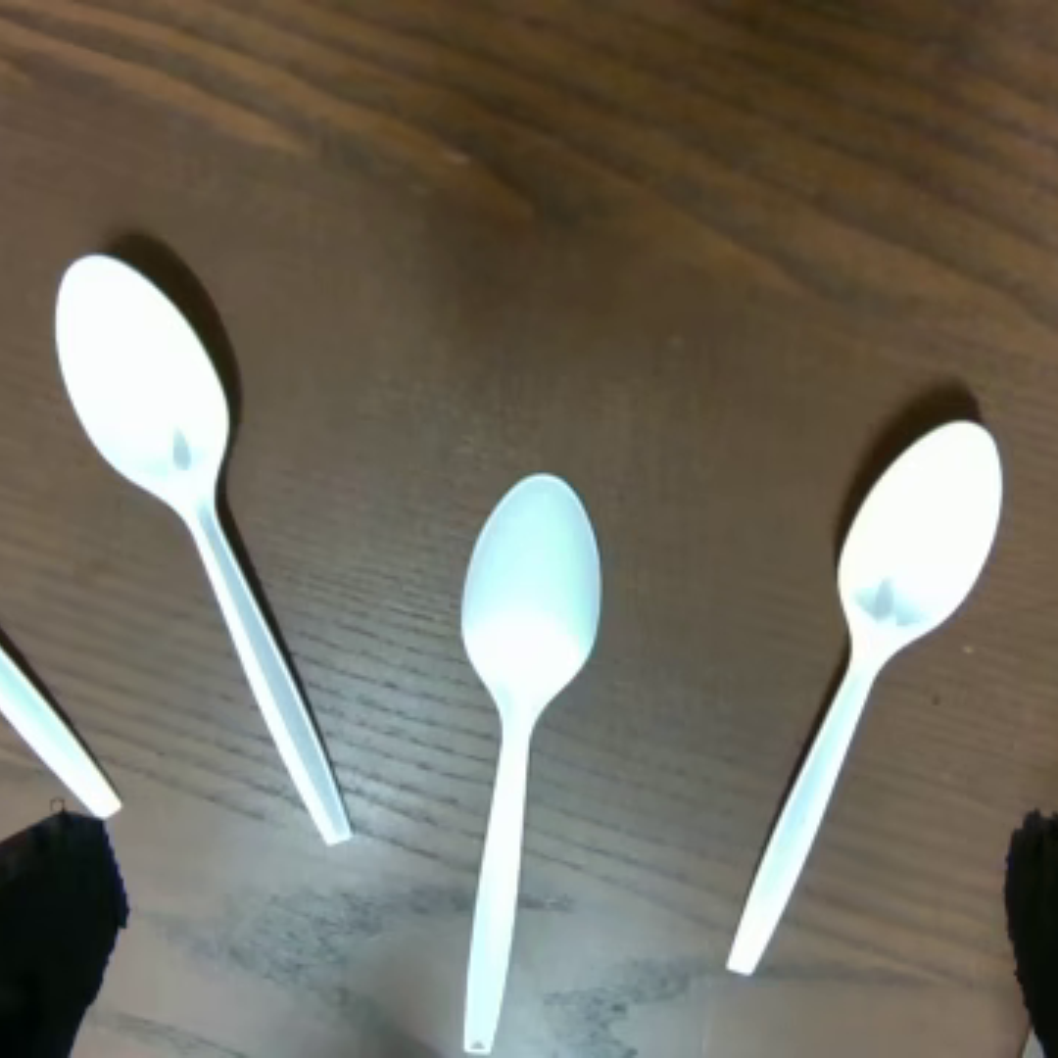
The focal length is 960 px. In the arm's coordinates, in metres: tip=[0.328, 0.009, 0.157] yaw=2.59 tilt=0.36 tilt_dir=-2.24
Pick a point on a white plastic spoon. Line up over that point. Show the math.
White plastic spoon: at (533, 577)
Spot straight below the gripper: (521, 595)
Gap right in the picture ≈ 0.003 m
Gap up in the picture ≈ 0.004 m
Picture right, in the arm's axes = (cos(yaw), sin(yaw)) = (cos(2.59), sin(2.59)) = (-0.852, 0.524)
Picture up, in the arm's axes = (-sin(yaw), cos(yaw)) = (-0.524, -0.852)
Move = gap right × picture right + gap up × picture up = 0.003 × (-0.852, 0.524) + 0.004 × (-0.524, -0.852) = (-0.005, -0.002) m
New position = tip + move = (0.328, 0.009) + (-0.005, -0.002) = (0.323, 0.007) m
Length of the move = √((-0.005)² + (-0.002)²) = 0.005 m
Lined up before the move (within 0.02 m)? 0.005 < 0.02, so yes
